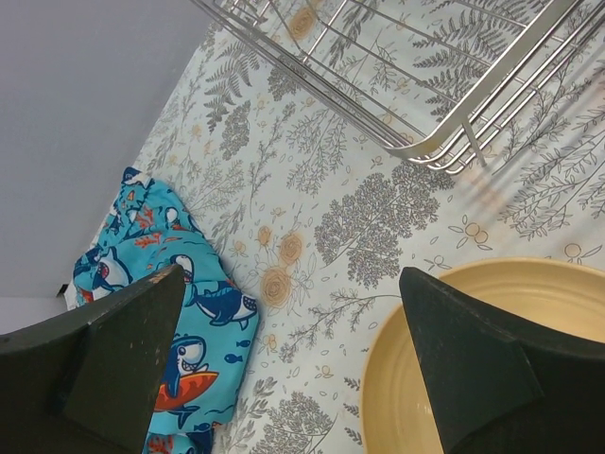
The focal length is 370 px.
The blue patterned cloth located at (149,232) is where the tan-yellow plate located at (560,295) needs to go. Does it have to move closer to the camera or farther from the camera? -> farther
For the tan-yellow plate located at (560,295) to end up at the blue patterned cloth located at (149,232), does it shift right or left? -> left
